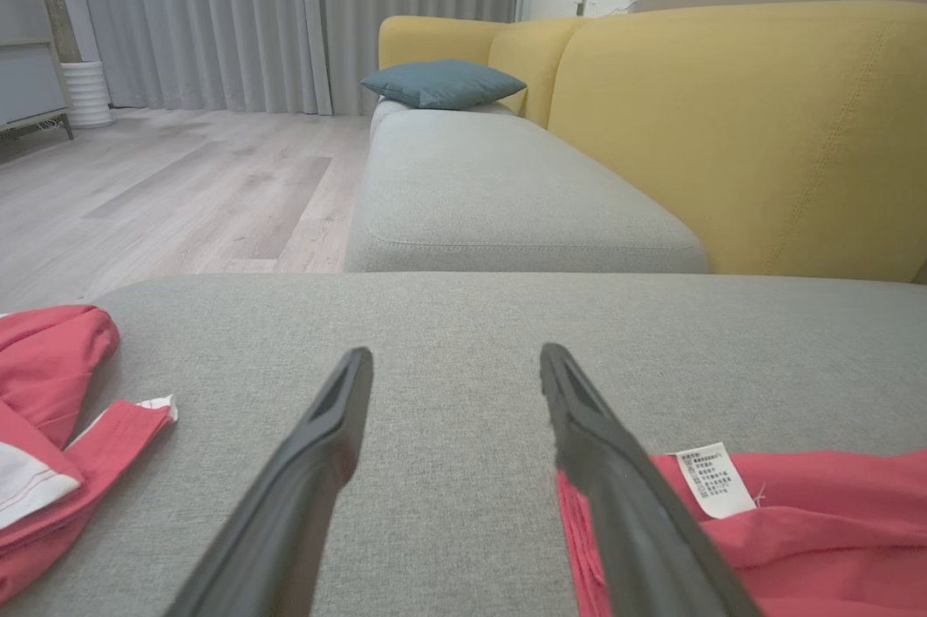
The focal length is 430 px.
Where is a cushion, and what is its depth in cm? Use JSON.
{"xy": [758, 362], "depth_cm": 31.5}
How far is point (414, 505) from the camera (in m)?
0.210
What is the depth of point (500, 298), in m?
0.392
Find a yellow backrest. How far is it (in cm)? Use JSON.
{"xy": [800, 118], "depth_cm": 55.1}
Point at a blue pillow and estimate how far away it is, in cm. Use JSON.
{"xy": [448, 84], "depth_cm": 153.4}
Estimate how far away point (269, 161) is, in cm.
212.1
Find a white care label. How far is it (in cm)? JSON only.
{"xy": [708, 470], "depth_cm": 20.1}
